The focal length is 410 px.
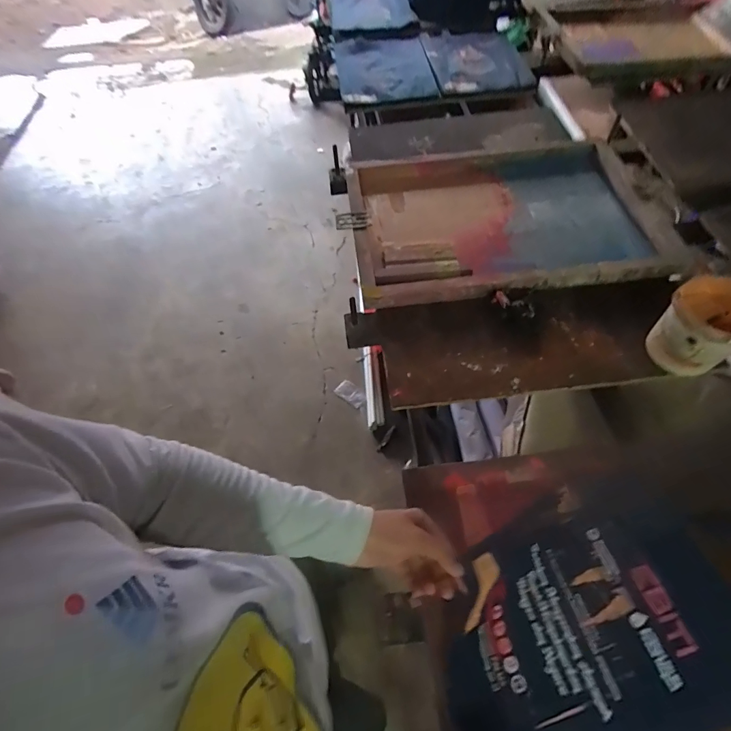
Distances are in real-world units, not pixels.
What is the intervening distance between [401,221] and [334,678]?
1.28m

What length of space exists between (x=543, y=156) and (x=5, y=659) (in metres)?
1.27

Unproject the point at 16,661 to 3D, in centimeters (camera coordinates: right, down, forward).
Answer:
(-13.3, 11.3, 15.6)

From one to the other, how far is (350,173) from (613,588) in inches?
39.35

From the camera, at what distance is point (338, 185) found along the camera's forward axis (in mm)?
1095

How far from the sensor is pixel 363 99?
4.418 ft

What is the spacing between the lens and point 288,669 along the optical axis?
1.202 feet

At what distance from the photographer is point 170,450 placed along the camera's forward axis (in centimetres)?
41.3

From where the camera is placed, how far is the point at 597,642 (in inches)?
20.34

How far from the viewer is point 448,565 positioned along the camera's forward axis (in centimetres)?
43.4

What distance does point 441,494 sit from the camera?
0.62 m

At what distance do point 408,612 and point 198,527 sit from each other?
32.6 cm

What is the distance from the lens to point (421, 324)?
2.615 feet

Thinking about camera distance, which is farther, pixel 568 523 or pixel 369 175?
pixel 369 175

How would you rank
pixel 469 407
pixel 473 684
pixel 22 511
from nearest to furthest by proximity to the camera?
pixel 22 511 < pixel 473 684 < pixel 469 407

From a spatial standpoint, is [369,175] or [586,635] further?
[369,175]

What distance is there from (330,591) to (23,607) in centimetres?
131.6

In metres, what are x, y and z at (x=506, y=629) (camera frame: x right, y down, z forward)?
(0.180, 0.335, 0.518)

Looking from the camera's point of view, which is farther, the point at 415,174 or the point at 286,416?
the point at 286,416

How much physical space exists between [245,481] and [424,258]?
617 mm

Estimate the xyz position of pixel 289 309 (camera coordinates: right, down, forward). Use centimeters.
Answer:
(-37.6, -27.8, 201.6)

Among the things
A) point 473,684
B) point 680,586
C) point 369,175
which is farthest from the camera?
point 369,175

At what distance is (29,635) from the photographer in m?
0.16
